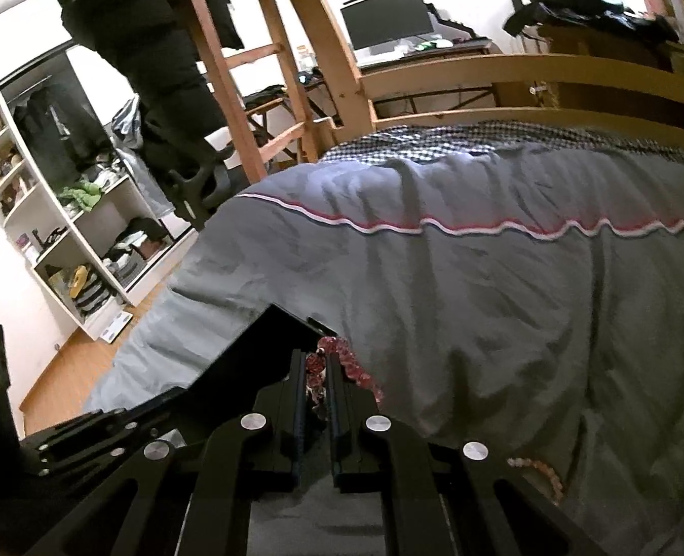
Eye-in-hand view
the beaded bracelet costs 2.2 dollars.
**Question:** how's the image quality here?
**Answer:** a bit grainy and soft

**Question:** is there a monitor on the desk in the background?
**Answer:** yes, there is

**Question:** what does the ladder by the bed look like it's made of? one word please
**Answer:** wood

**Question:** what depth is the grey bed @ (495, 304) at
Use inches. A rough figure will do.
**Answer:** 11 inches

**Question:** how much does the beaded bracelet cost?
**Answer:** the beaded bracelet costs 2.2 dollars.

**Question:** What is the depth value of the spot @ (235, 360)? Use inches. A rough figure will do.
**Answer:** 13 inches

